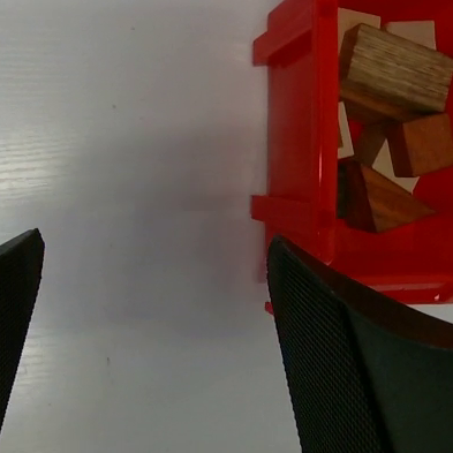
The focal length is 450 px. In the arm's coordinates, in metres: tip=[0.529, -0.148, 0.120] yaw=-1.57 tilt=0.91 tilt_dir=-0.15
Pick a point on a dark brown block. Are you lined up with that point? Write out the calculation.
Dark brown block: at (421, 142)
Going straight down, the gripper lands at: (125, 220)
Offset right in the picture ≈ 0.146 m
Offset up in the picture ≈ 0.043 m
Picture right, in the arm's axes = (cos(yaw), sin(yaw)) = (cos(-1.57), sin(-1.57)) = (0.001, -1.000)
Picture up, in the arm's axes = (-sin(yaw), cos(yaw)) = (1.000, 0.001)
Move = offset right × picture right + offset up × picture up = 0.146 × (0.001, -1.000) + 0.043 × (1.000, 0.001) = (0.043, -0.146) m
Target = tip + move = (0.529, -0.148) + (0.043, -0.146) = (0.572, -0.294) m
Length of the move = √(0.043² + (-0.146)²) = 0.152 m
Lined up (within 0.02 m)? 0.152 ≥ 0.02, so no
